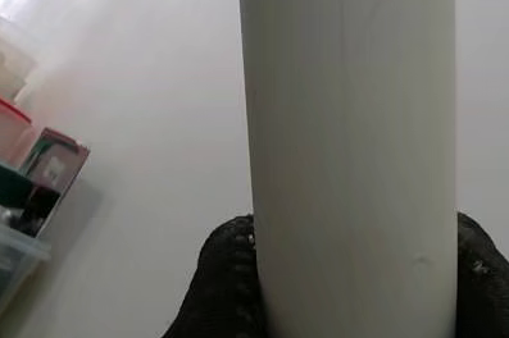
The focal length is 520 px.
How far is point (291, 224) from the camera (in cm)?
6.6
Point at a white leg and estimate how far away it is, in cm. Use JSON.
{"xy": [349, 156], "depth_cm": 6.1}
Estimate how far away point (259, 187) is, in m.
0.07
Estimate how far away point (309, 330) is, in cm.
6.6
